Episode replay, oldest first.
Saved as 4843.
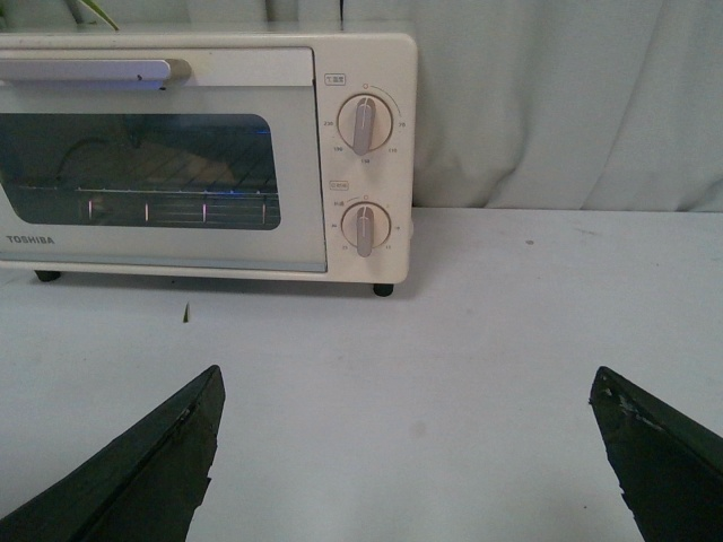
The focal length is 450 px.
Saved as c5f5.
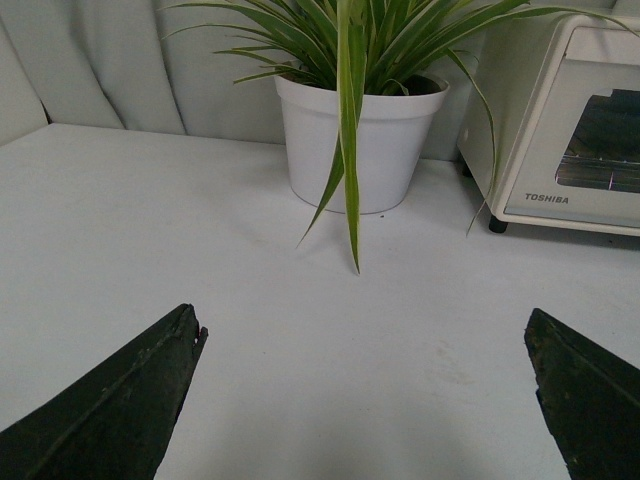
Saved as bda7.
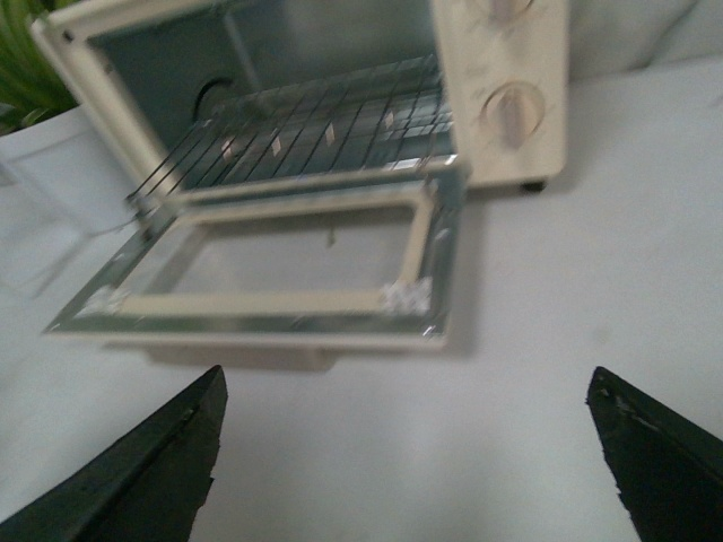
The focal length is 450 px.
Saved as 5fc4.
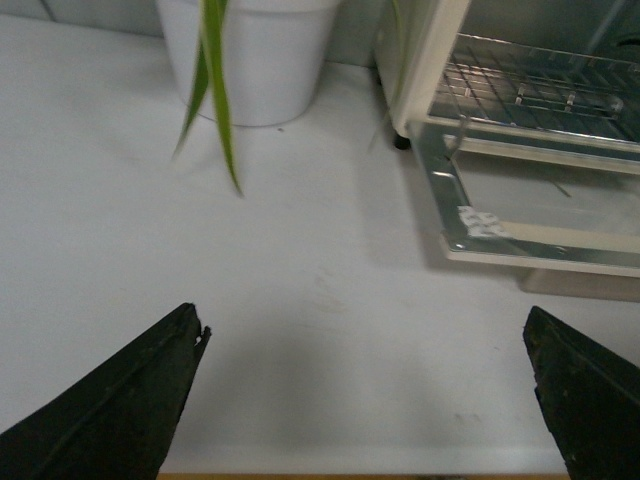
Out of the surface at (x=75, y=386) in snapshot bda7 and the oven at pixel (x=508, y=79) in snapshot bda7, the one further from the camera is the surface at (x=75, y=386) in snapshot bda7.
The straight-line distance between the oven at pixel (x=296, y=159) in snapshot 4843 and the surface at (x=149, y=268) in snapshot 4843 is 16 centimetres.
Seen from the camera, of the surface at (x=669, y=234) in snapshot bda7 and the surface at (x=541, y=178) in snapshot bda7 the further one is the surface at (x=541, y=178) in snapshot bda7.
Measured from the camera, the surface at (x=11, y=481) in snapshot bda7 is 27 centimetres away.
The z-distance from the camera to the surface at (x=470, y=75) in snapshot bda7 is 27 centimetres.
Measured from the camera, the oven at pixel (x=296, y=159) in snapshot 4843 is 31 centimetres away.
